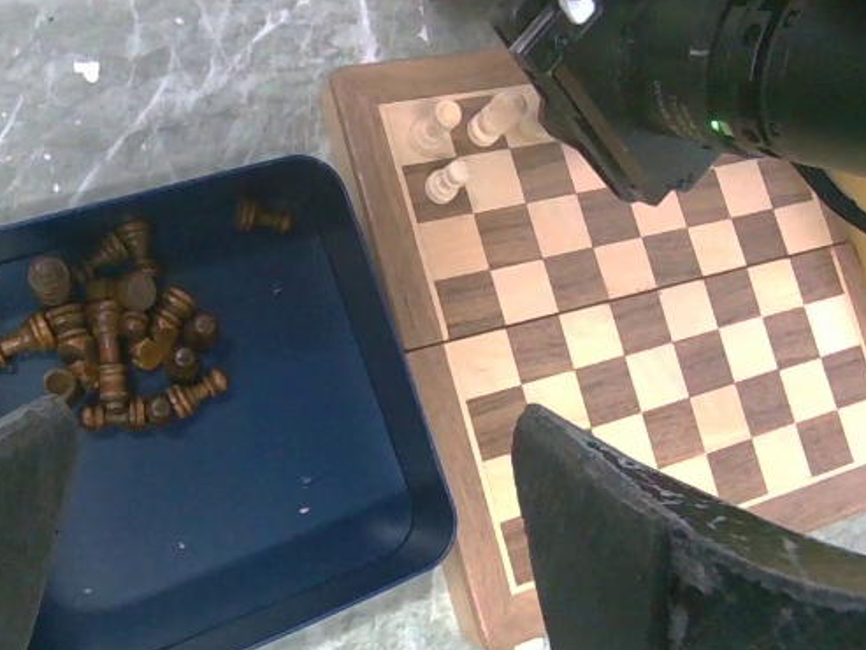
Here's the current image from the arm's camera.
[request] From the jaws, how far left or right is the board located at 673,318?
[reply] right 18.9 centimeters
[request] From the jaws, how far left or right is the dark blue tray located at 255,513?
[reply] left 2.6 centimeters
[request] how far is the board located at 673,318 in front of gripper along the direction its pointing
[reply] approximately 17.5 centimeters
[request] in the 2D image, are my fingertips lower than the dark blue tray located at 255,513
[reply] no
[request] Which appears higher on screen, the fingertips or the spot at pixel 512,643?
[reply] the fingertips
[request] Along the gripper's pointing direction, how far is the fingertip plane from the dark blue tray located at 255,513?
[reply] approximately 7.3 centimeters
